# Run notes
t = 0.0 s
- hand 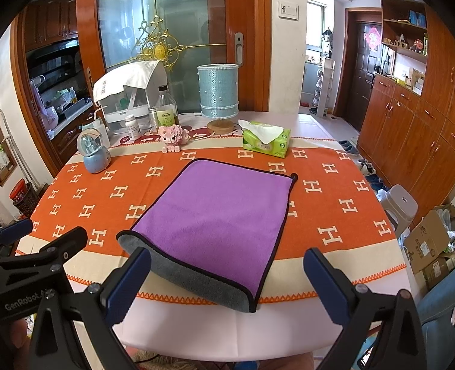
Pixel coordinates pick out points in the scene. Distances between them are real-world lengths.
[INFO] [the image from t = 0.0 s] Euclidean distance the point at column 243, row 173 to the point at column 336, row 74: 3199 millimetres
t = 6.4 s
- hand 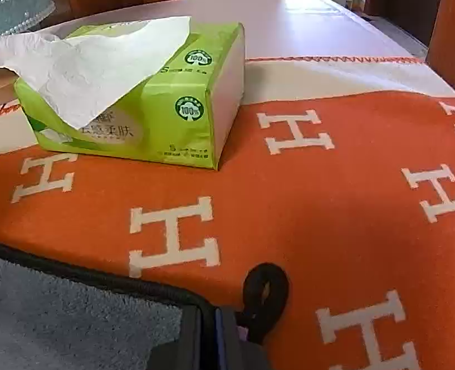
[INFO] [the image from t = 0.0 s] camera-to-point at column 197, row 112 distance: 800 millimetres
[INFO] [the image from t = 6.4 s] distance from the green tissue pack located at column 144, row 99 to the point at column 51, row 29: 384 millimetres
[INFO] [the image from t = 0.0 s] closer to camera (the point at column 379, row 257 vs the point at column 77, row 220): the point at column 379, row 257
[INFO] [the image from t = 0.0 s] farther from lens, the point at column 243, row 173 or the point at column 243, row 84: the point at column 243, row 84
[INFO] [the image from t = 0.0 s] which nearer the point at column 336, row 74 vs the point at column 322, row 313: the point at column 322, row 313
